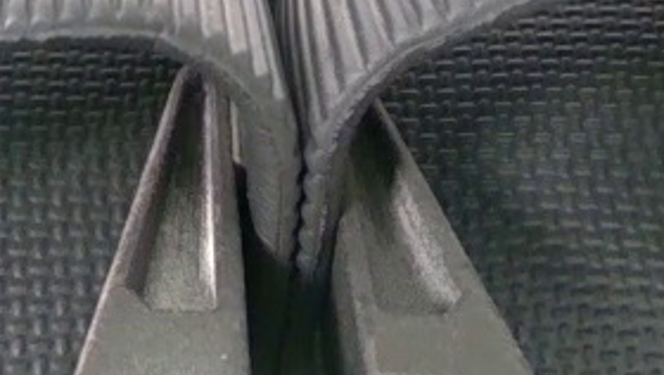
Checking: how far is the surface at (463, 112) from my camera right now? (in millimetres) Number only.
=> 138
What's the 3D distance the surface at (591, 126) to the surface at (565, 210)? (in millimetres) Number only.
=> 18
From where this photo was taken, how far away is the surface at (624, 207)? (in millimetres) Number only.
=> 137
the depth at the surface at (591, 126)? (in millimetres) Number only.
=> 142
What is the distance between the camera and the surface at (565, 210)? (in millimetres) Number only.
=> 135
